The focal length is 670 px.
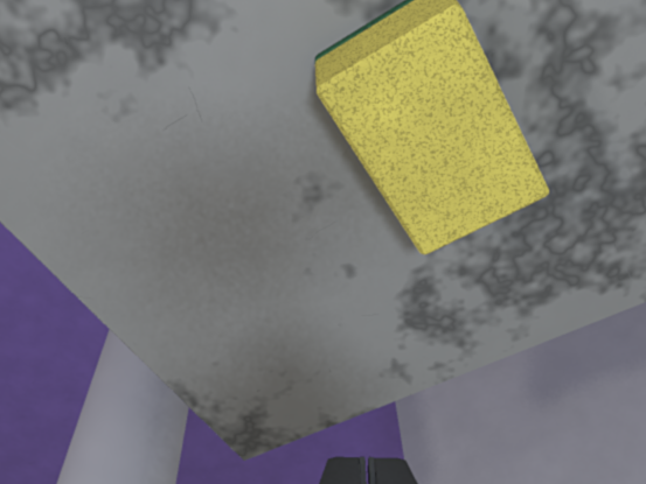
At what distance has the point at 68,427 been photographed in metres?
1.543

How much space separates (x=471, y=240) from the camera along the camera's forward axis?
34.9 centimetres

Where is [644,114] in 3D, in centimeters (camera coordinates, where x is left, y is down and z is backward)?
(-14.7, -5.8, -31.2)

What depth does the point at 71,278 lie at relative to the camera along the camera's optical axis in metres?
0.354

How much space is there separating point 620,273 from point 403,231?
0.123 m

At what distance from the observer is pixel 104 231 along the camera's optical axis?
1.110 ft

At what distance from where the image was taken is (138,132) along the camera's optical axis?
1.012 ft

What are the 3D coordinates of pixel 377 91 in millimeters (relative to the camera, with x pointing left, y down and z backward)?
(-21, -58, -260)

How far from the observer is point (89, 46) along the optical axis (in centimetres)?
28.5

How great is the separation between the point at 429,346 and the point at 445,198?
13.0 centimetres

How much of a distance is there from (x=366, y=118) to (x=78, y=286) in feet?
0.620

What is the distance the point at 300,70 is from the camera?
29.5 cm

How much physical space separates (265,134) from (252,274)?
8.2cm

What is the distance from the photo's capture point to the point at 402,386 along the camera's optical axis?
409 mm
